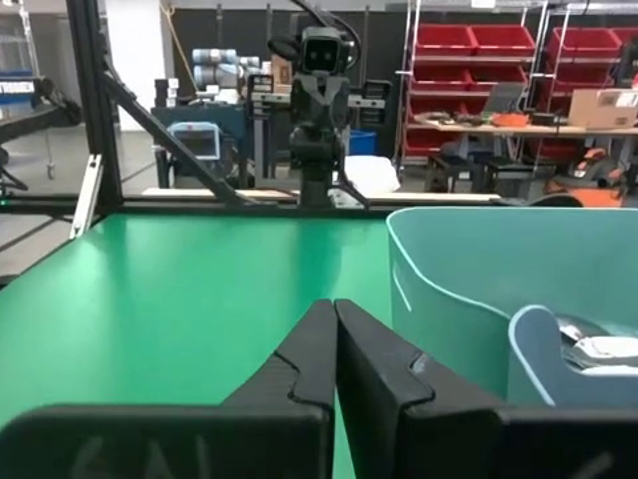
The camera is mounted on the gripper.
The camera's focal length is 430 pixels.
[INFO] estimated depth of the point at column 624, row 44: 3923 mm
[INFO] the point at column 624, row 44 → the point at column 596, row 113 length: 1785 mm
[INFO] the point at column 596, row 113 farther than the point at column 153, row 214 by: 2016 mm
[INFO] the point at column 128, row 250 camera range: 577 mm
